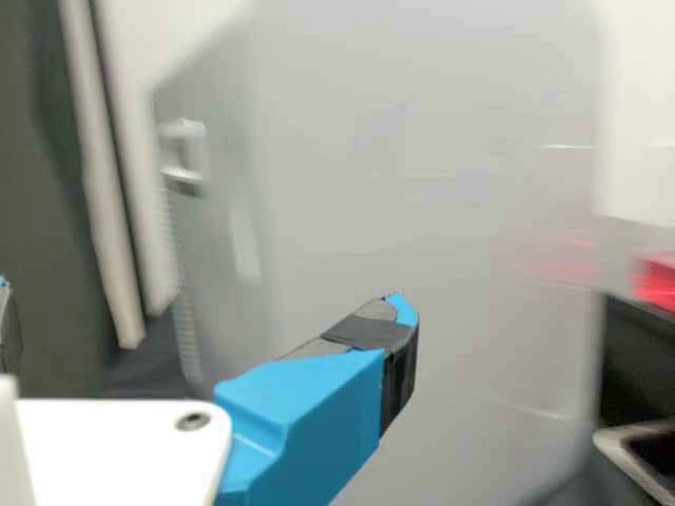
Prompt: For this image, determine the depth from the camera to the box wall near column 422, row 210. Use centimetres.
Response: 24.5 centimeters

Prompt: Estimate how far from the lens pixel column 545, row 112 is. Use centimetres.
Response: 27.6 centimeters

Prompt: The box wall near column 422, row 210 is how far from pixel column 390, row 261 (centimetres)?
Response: 3.2 centimeters

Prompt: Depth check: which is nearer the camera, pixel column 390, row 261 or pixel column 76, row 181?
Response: Pixel column 390, row 261

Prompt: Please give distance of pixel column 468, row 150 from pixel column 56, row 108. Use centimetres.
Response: 142.5 centimeters

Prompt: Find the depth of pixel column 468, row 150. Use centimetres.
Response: 25.2 centimeters

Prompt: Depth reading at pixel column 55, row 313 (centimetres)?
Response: 128.9 centimeters

